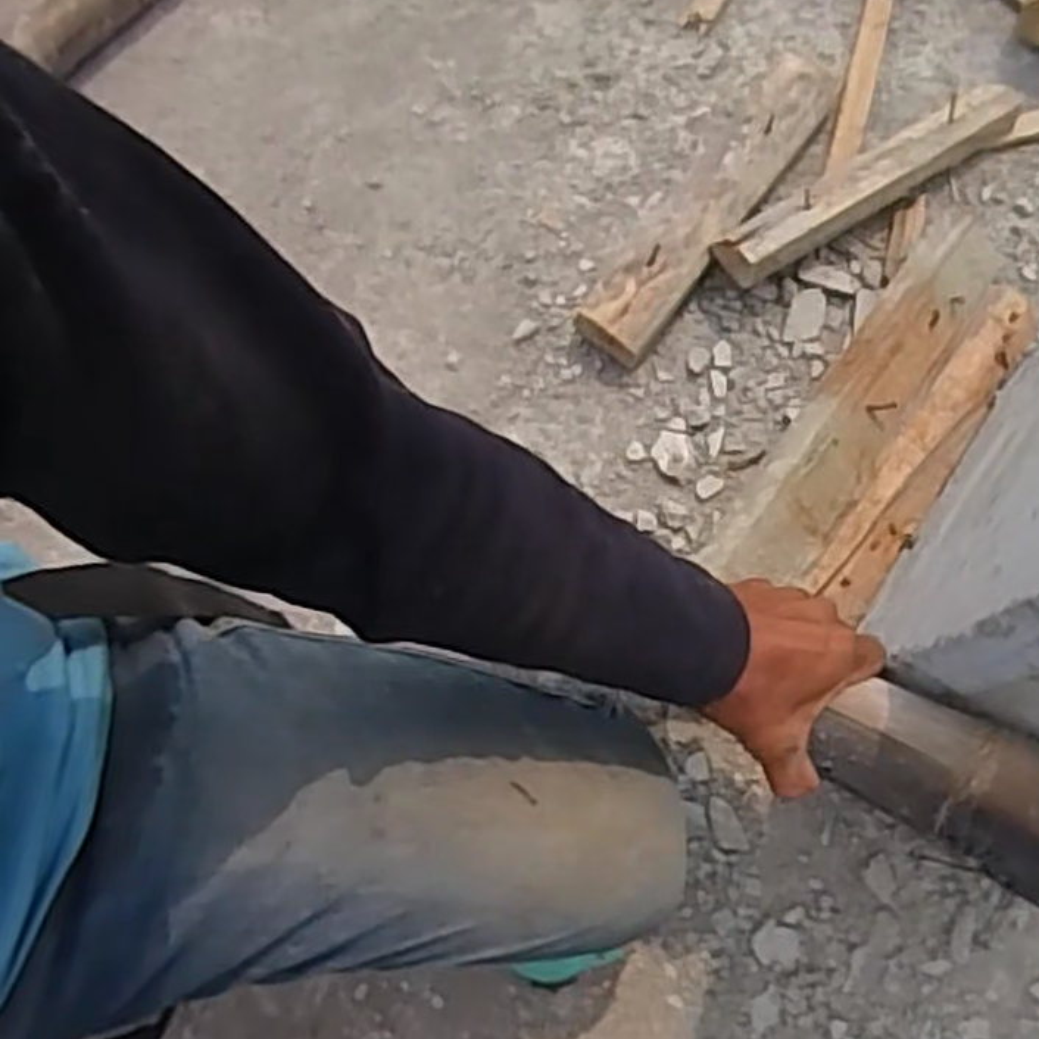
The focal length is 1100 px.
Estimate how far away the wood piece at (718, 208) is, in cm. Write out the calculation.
Edges: (817, 64), (598, 348)
Real size ≈ 29.5 cm
Size in the image = √((817 − 598)² + (348 − 64)²) = 359 px
Distance from the camera = focal length × real size ÷ size in the image = 1100 × 29.5 ÷ 359 = 90.4 cm
